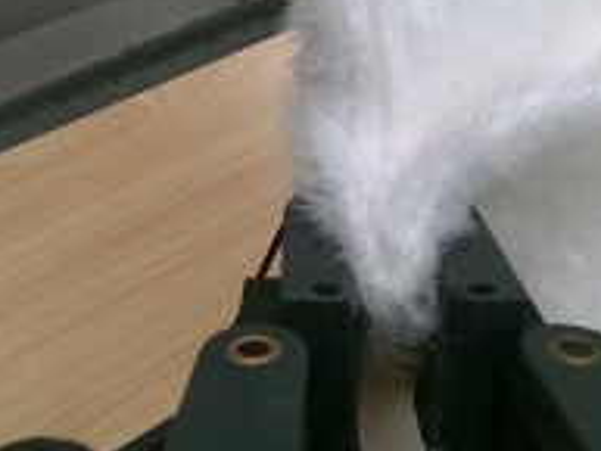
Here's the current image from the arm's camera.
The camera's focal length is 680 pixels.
dist the surface at (390, 256) to the surface at (228, 13) ... 1503mm
Distance (the surface at (521, 309), the surface at (135, 160)) ... 347mm
lens-to-surface at (182, 340) distance ... 320mm
the surface at (228, 13) depth from viewpoint ... 1500mm
